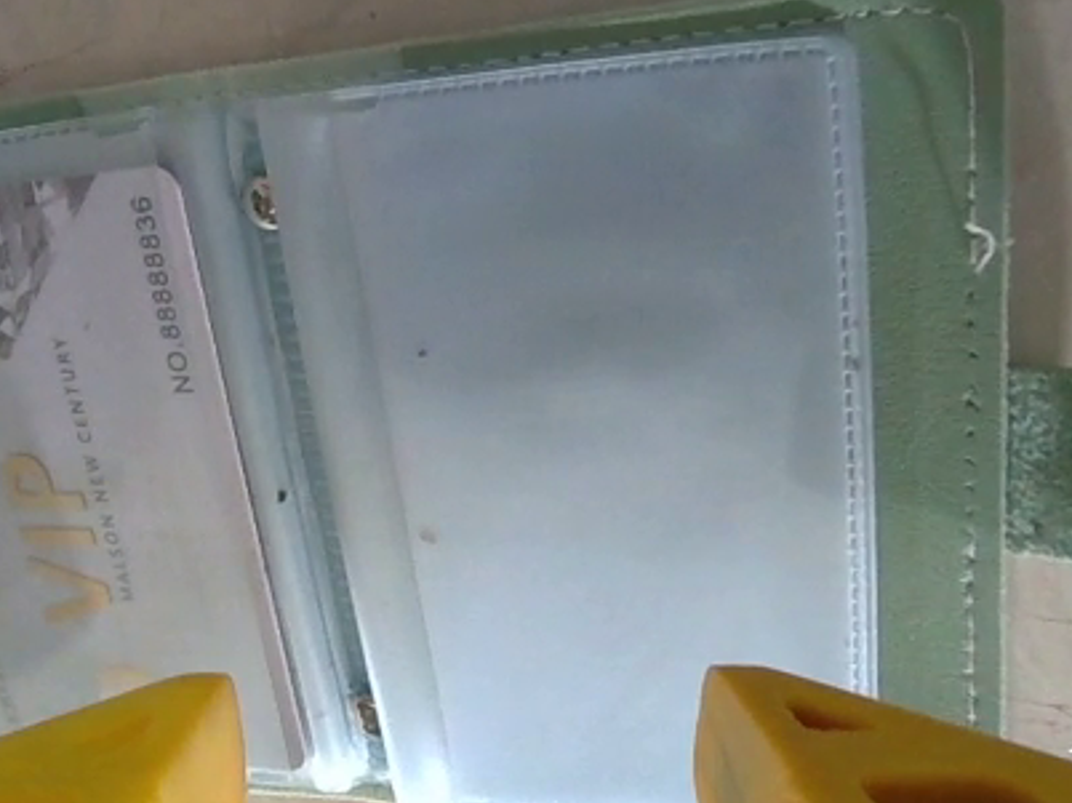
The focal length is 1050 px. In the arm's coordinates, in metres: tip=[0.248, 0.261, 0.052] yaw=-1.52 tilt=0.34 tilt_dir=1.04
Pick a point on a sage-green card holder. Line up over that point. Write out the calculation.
Sage-green card holder: pixel (470, 390)
Spot straight below the gripper: (542, 560)
Error right in the picture ≈ -0.009 m
Error up in the picture ≈ 0.020 m
Picture right, in the arm's axes = (cos(yaw), sin(yaw)) = (cos(-1.52), sin(-1.52)) = (0.051, -0.999)
Picture up, in the arm's axes = (-sin(yaw), cos(yaw)) = (0.999, 0.051)
Move = error right * picture right + error up * picture up = -0.009 * (0.051, -0.999) + 0.020 * (0.999, 0.051) = (0.020, 0.010) m
Target = tip + move = (0.248, 0.261) + (0.020, 0.010) = (0.268, 0.271) m
Length of the move = sqrt(0.020^2 + 0.010^2) = 0.022 m
Already lined up (within 0.02 m)? 0.022 >= 0.02, so no
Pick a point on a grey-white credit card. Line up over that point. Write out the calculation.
Grey-white credit card: pixel (20, 318)
Spot straight below the gripper: (542, 560)
Error right in the picture ≈ -0.068 m
Error up in the picture ≈ 0.025 m
Picture right, in the arm's axes = (cos(yaw), sin(yaw)) = (cos(-1.52), sin(-1.52)) = (0.051, -0.999)
Picture up, in the arm's axes = (-sin(yaw), cos(yaw)) = (0.999, 0.051)
Move = error right * picture right + error up * picture up = -0.068 * (0.051, -0.999) + 0.025 * (0.999, 0.051) = (0.022, 0.069) m
Target = tip + move = (0.248, 0.261) + (0.022, 0.069) = (0.270, 0.330) m
Length of the move = sqrt(0.022^2 + 0.069^2) = 0.072 m
Already lined up (within 0.02 m)? 0.072 >= 0.02, so no
